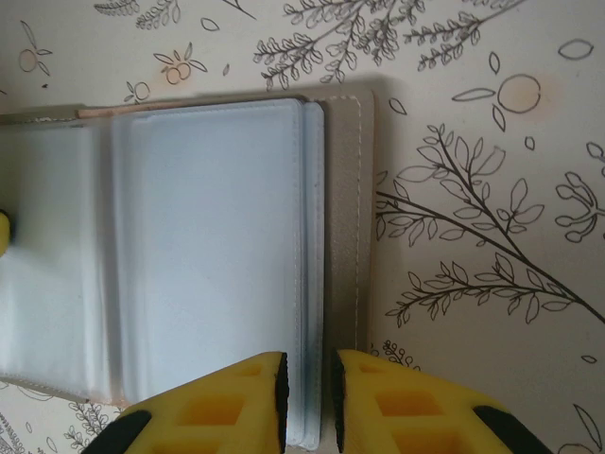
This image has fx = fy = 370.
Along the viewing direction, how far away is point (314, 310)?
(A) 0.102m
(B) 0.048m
A
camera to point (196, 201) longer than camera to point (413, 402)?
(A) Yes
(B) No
A
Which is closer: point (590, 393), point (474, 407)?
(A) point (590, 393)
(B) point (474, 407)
B
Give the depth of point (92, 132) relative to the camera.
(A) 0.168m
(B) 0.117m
B
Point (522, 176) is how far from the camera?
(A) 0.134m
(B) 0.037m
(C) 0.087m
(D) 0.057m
C
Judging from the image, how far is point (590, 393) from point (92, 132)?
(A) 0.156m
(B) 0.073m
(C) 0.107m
A
